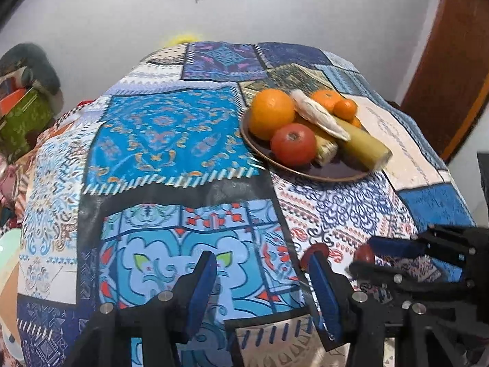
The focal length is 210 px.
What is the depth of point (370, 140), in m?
0.22
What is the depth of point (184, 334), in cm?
6.4
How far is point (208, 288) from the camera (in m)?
0.10
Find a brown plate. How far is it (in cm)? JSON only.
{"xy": [336, 171], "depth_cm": 24.7}
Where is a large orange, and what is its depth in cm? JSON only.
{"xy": [273, 109], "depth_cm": 21.8}
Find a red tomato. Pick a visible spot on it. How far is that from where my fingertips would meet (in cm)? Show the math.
Where the fingertips would meet: at (263, 257), depth ≈ 13.1 cm
Red tomato: at (294, 142), depth ≈ 20.6 cm
Ahead = object depth − fingertip depth = 20.6 − 13.1 = 7.5 cm
Right of the fingertips ≈ 3.1 cm
Down from the fingertips ≈ -9.5 cm
Straight-line distance = √(ahead² + right² + down²) = √(7.5² + 3.1² + (-9.5)²) = 12.5 cm
